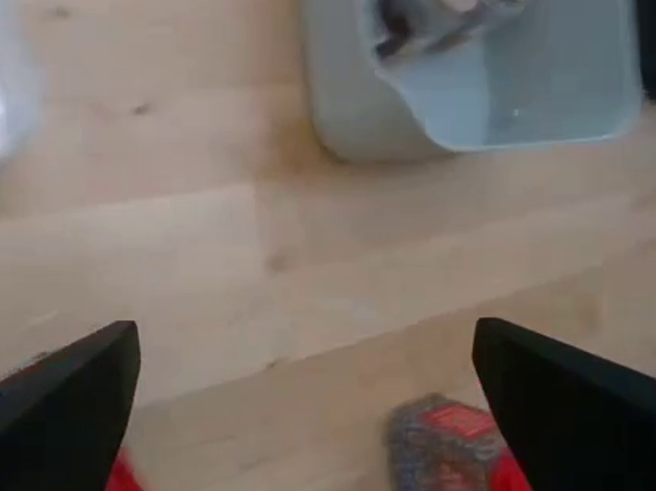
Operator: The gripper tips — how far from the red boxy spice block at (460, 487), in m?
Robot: Around 0.180 metres.
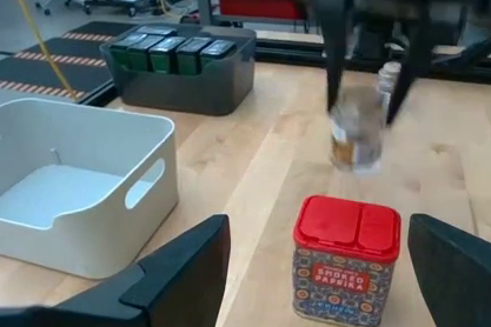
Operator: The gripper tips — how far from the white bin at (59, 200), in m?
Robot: Around 0.358 metres.
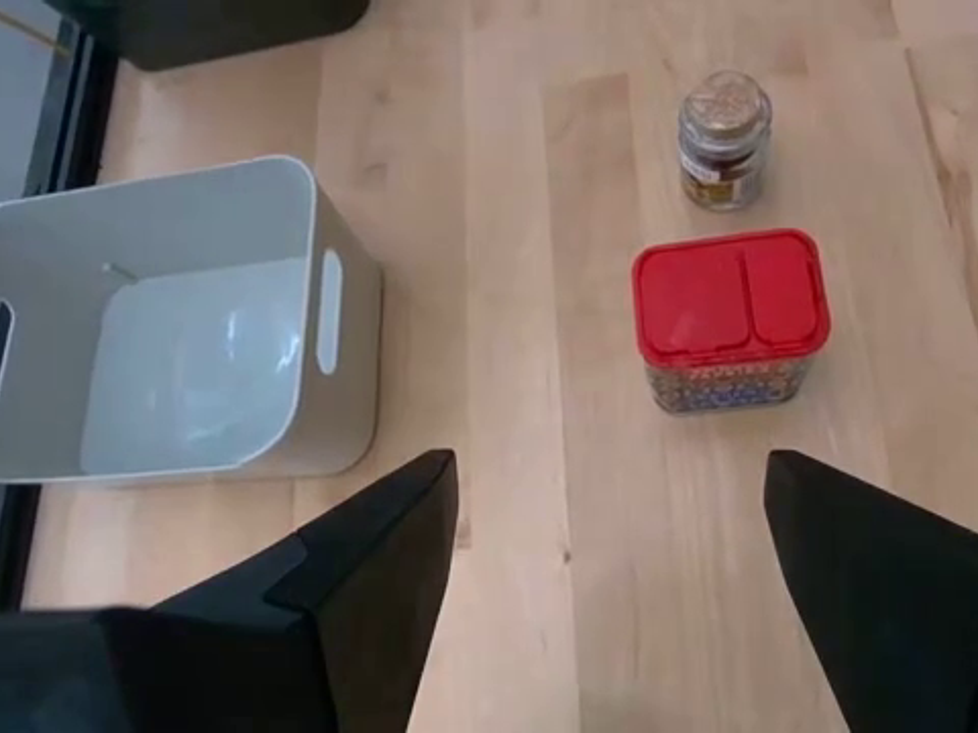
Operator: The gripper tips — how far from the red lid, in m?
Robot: Around 0.140 metres.
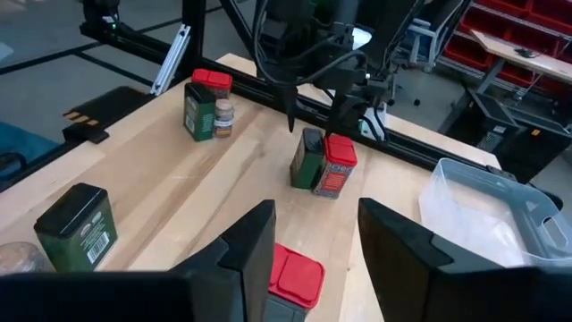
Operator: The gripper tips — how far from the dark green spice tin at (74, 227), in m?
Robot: Around 0.245 metres.
